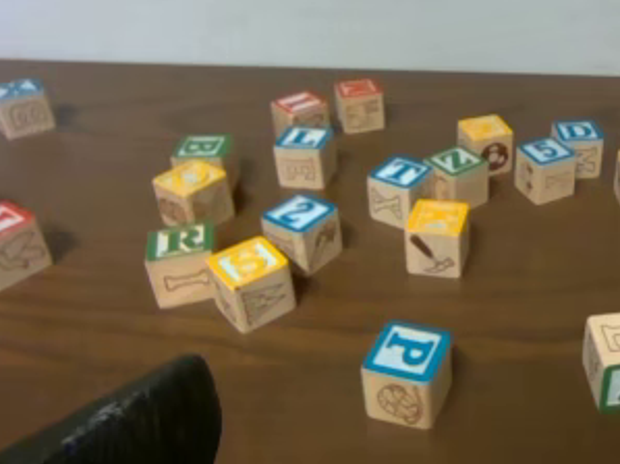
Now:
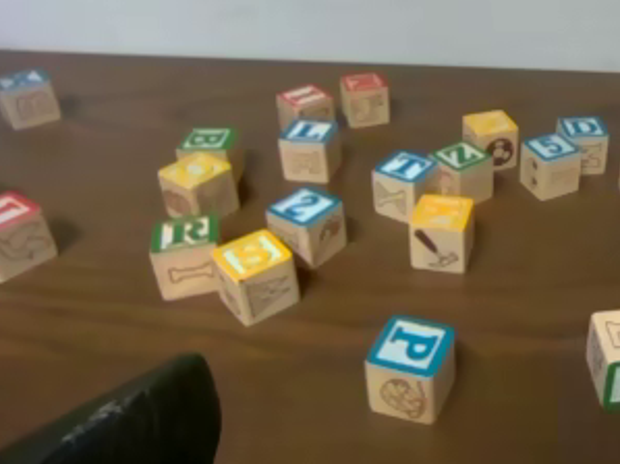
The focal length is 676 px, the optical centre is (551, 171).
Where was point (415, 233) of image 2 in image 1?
[411, 238]
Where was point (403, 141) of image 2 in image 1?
[398, 147]
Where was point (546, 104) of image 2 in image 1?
[541, 108]
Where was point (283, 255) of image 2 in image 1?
[278, 262]
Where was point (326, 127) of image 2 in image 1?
[321, 133]
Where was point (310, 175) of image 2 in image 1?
[305, 181]
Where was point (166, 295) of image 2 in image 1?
[162, 303]
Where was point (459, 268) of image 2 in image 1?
[455, 273]
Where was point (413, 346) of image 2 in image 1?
[409, 352]
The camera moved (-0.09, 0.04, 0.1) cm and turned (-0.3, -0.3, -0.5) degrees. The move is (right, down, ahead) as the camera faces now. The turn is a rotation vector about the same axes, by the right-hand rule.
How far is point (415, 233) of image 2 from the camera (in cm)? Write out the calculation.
In image 1: (411, 238)
Lens distortion: small
Without the rotation = (411, 238) rotated by (0.3, 0.3, 0.5) degrees = (414, 233)
Shift in x = 414 - 415 = -1 px, too small to triangulate
Estimated depth: about 35.9 cm
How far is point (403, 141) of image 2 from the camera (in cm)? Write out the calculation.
In image 1: (398, 147)
Lens distortion: small
Without the rotation = (398, 147) rotated by (0.3, 0.3, 0.5) degrees = (402, 142)
Shift in x = 402 - 403 = -1 px, too small to triangulate
Estimated depth: about 49.5 cm
